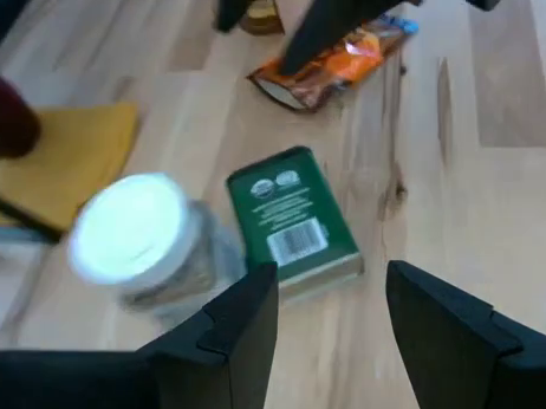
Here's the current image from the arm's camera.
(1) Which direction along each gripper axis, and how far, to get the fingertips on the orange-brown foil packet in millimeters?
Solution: To get to the orange-brown foil packet: 32 mm to the right, 65 mm up and 213 mm forward.
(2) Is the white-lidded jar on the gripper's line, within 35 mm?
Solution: No
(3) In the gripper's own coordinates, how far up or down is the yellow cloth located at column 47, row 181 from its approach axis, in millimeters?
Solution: The up/down move of the end effector in its own frame that lines it up with the yellow cloth located at column 47, row 181 is 22 mm down.
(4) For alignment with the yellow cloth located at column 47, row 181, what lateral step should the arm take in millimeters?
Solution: It's 205 mm to the left.
